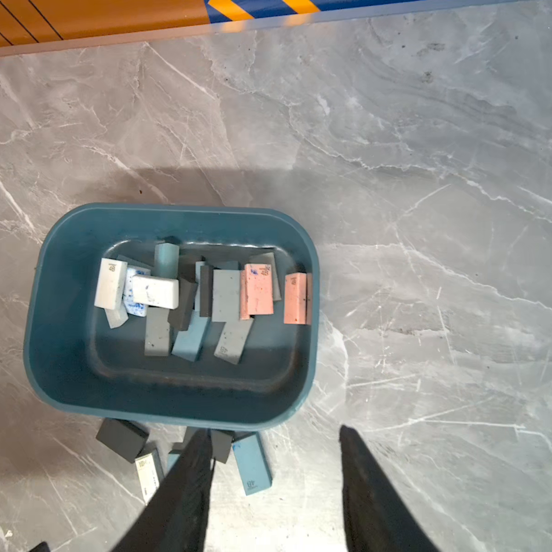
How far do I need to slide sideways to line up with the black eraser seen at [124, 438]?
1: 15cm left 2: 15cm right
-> 1
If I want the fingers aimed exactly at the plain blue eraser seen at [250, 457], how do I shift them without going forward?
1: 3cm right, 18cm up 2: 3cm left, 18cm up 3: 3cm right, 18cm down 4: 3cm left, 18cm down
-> 4
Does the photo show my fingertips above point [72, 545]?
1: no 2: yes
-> 2
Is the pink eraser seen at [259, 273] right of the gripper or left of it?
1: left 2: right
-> 1
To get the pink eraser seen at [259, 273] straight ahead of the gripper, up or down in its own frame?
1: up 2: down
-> 2
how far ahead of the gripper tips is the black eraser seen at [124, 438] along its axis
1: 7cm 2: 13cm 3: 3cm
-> 2
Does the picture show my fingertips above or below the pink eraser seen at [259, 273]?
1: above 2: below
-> 2
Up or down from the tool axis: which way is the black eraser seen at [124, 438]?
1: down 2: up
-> 1
